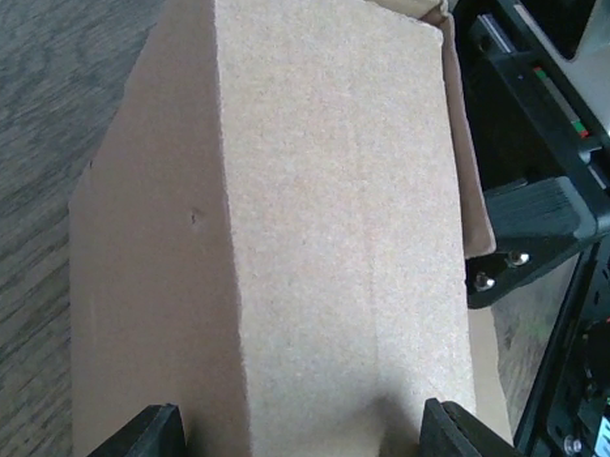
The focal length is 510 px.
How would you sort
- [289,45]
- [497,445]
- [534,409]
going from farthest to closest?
[534,409] > [289,45] > [497,445]

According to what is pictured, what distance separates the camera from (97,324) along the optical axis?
174mm

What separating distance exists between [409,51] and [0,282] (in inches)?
7.64

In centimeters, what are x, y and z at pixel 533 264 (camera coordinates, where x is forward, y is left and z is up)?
(16.1, -7.2, -1.1)

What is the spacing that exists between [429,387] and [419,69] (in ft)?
0.216

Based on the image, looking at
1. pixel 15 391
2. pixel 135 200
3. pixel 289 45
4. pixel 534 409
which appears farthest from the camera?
pixel 534 409

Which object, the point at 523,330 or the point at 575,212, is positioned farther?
the point at 523,330

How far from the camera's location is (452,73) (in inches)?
4.56

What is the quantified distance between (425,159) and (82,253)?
0.147 metres

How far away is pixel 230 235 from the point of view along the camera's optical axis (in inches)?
3.22

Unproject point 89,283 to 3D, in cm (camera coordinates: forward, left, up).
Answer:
(18.7, 8.0, -2.1)

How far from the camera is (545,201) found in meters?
0.151

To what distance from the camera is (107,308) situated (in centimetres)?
15.9

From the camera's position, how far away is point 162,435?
80 mm

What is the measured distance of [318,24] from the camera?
0.099 metres

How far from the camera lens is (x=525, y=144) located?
0.546 ft

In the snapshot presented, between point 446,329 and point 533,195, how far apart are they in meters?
0.069

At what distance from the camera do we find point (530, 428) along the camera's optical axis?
399 mm

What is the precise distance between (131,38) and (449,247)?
235 millimetres

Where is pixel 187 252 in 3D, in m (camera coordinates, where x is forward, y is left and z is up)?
(0.098, 0.023, -0.005)

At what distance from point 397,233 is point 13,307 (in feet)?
0.611

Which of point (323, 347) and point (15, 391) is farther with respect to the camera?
point (15, 391)

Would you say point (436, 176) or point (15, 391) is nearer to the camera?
point (436, 176)
